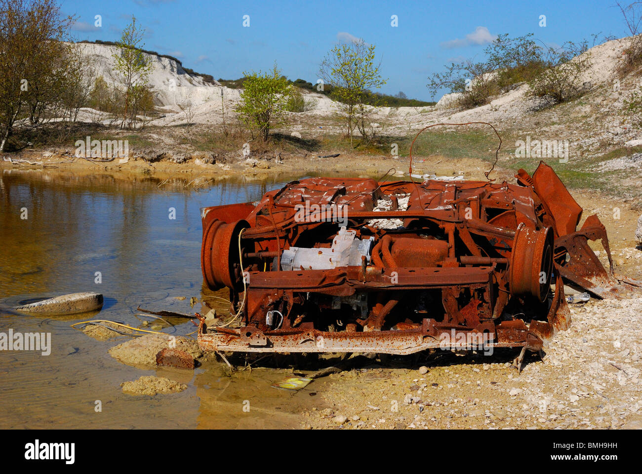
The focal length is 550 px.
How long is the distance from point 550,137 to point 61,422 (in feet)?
72.5

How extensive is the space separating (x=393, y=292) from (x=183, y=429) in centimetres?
237

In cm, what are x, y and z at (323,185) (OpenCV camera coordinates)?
(4, -75, 796)

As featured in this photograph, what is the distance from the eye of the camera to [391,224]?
6.65 m

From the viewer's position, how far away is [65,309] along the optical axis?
7.41m

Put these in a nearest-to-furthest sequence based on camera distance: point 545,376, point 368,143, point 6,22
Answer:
point 545,376 < point 6,22 < point 368,143

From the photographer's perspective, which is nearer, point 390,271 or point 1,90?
point 390,271

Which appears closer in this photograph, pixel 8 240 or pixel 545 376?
pixel 545 376

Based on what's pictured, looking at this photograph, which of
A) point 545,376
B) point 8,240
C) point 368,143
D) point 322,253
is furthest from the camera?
point 368,143

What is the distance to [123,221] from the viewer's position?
43.4ft

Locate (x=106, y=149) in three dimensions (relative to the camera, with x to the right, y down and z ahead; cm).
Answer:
(-986, -400, 2514)

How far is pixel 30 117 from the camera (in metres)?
26.2

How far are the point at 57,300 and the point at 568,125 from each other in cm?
2112

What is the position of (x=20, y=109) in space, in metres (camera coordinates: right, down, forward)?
(-13.74, -5.83, 25.08)

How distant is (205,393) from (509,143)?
2148 centimetres

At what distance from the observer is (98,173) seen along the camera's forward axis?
2230 cm

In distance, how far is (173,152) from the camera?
24750 mm

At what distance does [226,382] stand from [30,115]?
25316 mm

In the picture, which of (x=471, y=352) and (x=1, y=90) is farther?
(x=1, y=90)

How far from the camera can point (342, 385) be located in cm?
543

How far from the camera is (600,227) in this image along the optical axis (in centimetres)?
750

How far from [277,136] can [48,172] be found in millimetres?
11974

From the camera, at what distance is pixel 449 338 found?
4980 millimetres
